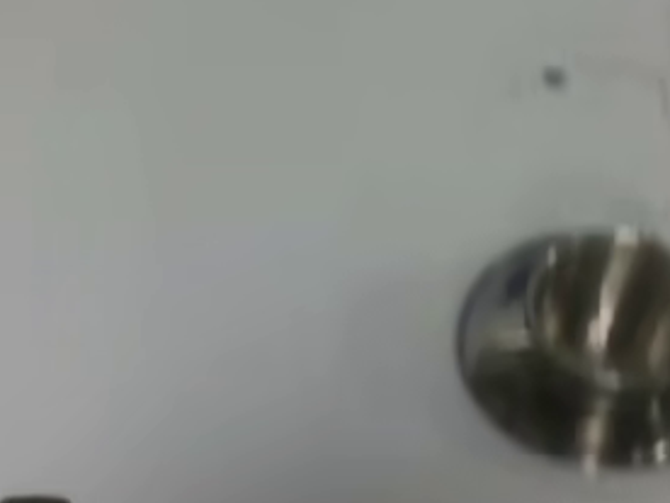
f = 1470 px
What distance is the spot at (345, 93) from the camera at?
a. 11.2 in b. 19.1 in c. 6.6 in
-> b
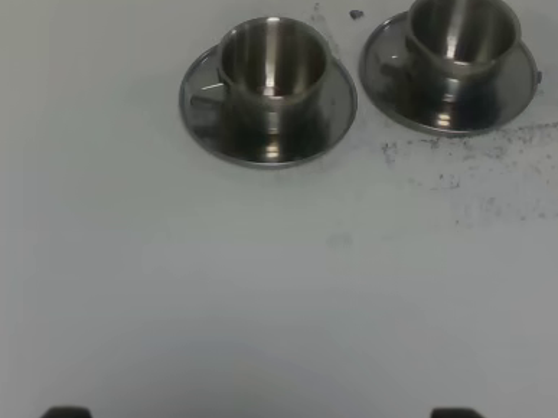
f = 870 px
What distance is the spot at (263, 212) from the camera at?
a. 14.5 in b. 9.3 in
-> a
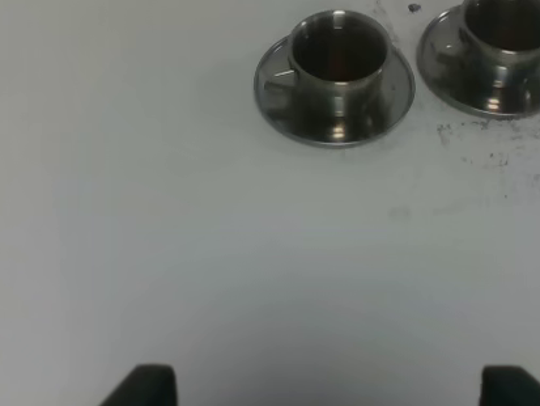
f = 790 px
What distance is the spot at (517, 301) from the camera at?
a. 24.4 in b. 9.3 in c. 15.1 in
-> c
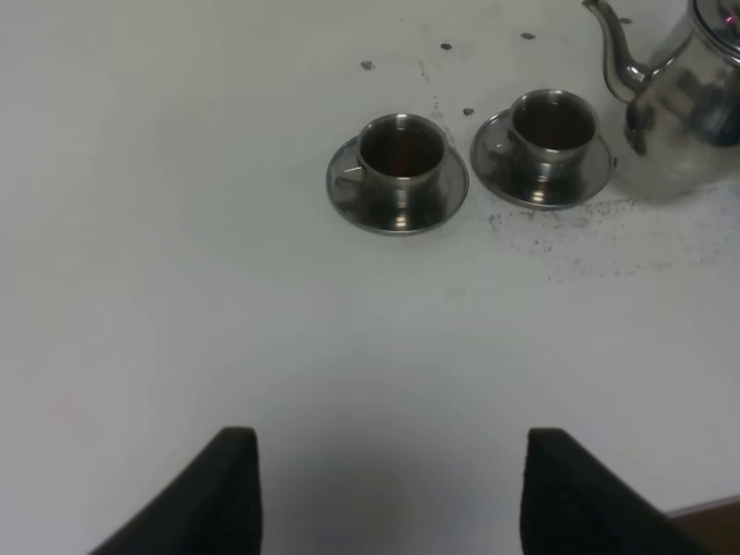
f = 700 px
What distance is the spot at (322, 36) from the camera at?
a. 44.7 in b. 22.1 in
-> b
